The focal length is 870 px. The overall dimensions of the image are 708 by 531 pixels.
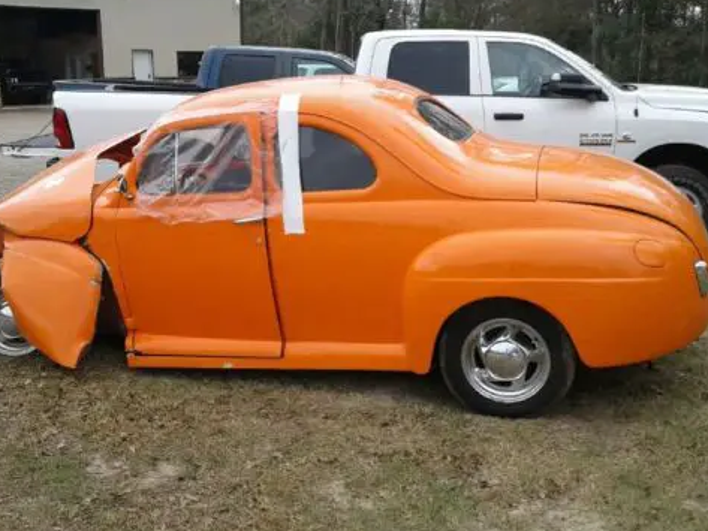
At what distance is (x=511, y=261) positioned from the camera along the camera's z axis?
4357 mm

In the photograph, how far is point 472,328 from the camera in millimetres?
4496

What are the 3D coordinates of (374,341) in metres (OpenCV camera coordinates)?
(0.11, 0.42, 4.76)

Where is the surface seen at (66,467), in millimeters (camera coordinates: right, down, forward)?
(-1360, 956, 4118)

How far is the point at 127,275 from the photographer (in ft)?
16.3

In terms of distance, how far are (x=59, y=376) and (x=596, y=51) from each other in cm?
2417

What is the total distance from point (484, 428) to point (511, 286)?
738mm

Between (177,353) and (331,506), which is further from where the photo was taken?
(177,353)

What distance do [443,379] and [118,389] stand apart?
186cm

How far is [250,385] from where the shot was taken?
199 inches

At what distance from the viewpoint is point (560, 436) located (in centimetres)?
435

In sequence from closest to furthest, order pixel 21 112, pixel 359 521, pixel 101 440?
pixel 359 521, pixel 101 440, pixel 21 112

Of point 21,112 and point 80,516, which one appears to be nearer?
point 80,516

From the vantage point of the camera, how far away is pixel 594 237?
433cm

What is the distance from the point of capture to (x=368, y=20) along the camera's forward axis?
4300 centimetres

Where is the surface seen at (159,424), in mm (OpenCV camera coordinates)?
(-1018, 829, 4555)

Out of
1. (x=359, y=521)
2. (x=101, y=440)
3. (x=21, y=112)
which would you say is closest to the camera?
(x=359, y=521)

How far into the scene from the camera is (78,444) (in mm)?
4351

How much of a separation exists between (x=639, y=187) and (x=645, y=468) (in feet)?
5.03

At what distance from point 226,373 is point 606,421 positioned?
2.18 m

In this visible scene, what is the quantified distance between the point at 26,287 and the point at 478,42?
4.99 m

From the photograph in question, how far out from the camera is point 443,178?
4615 millimetres

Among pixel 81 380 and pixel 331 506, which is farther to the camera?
pixel 81 380
